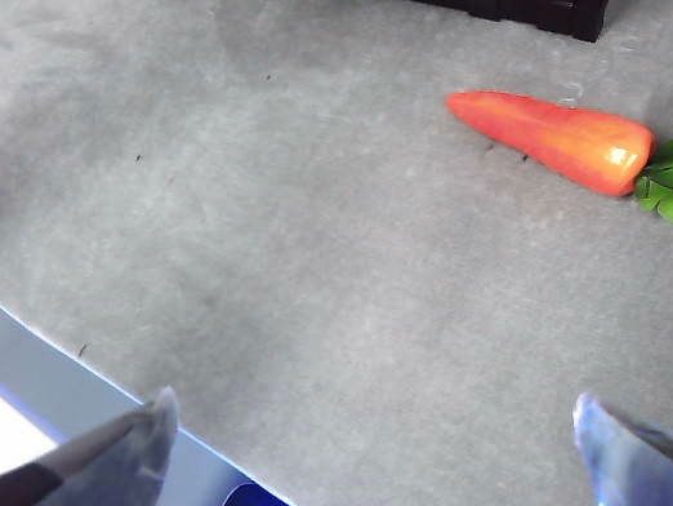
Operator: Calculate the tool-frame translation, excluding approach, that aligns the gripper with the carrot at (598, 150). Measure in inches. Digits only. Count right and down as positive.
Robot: (4.8, -1.2)
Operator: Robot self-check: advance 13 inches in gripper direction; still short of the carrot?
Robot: no
